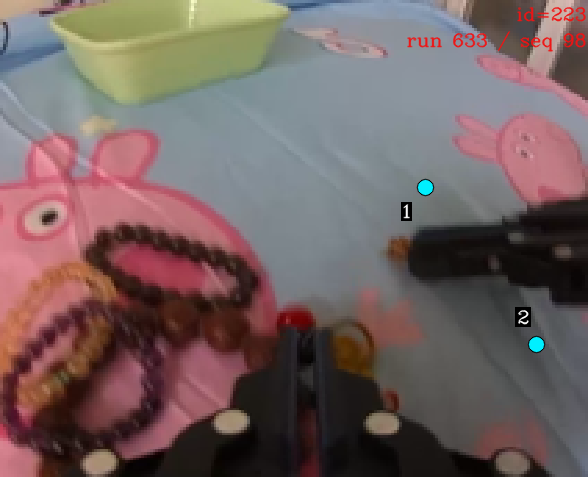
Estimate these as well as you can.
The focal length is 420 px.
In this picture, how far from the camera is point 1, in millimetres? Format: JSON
{"result_mm": 239}
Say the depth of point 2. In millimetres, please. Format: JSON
{"result_mm": 166}
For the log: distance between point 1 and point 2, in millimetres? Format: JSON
{"result_mm": 113}
